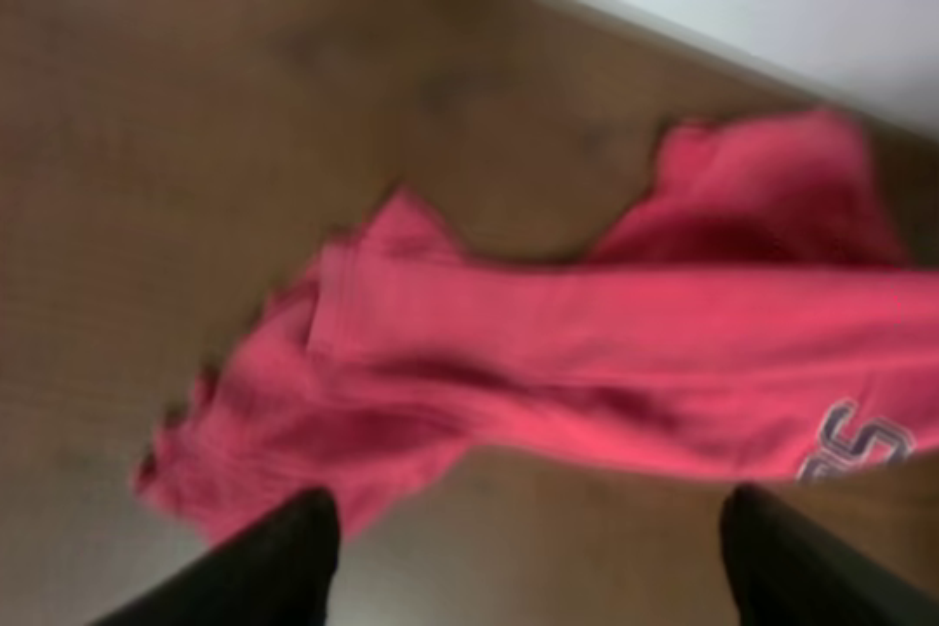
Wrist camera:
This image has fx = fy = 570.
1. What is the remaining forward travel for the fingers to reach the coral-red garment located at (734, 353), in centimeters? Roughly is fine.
Around 27 cm.
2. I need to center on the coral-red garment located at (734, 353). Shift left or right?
Right.
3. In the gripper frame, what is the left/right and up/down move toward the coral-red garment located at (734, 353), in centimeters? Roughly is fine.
Right by 14 cm, then down by 13 cm.
